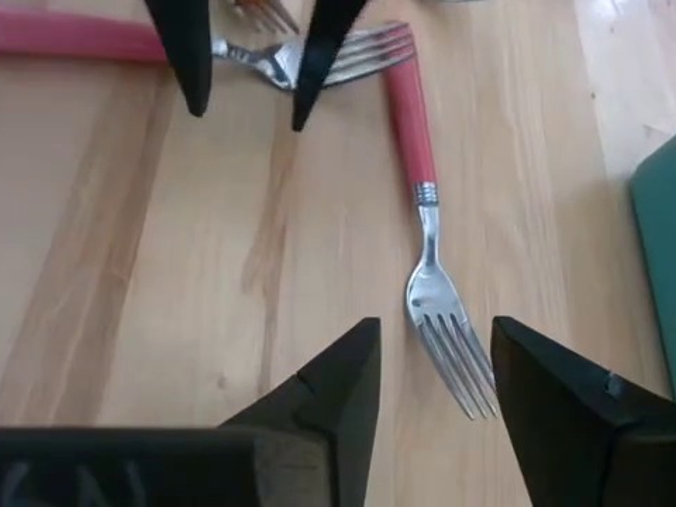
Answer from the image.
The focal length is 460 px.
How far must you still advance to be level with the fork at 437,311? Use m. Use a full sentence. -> The fork at 437,311 lies ahead of the gripper tips, along the gripper axis, by 0.07 metres.
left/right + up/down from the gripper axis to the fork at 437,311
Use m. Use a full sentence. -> The in-plane displacement from the gripper axis to the fork at 437,311 amounts to 0.01 metres to the right and 0.03 metres down.
